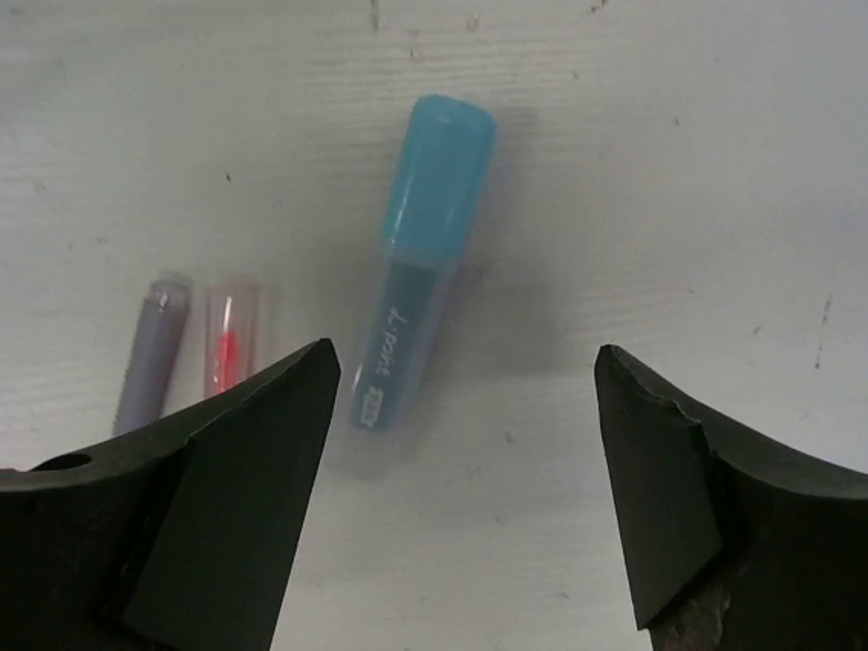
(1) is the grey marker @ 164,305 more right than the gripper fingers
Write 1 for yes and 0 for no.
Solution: 0
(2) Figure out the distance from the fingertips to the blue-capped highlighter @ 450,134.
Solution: about 6.0 cm
